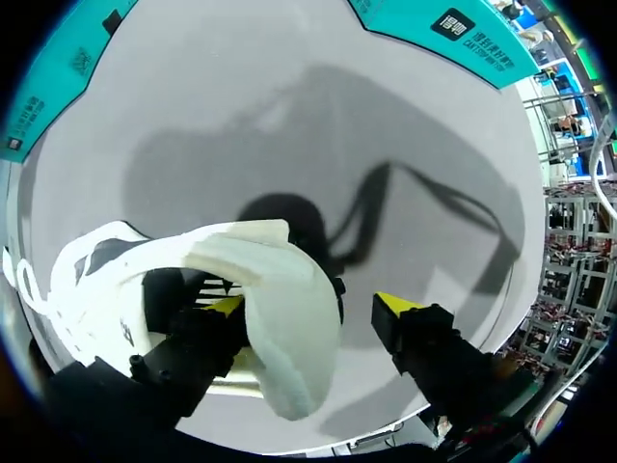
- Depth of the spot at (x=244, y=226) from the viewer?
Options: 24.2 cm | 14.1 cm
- 14.1 cm
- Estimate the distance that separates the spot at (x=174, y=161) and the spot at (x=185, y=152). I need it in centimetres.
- 1.3 cm.
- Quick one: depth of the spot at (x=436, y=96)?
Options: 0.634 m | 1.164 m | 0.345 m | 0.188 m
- 0.188 m
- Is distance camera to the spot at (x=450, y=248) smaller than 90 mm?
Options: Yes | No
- No
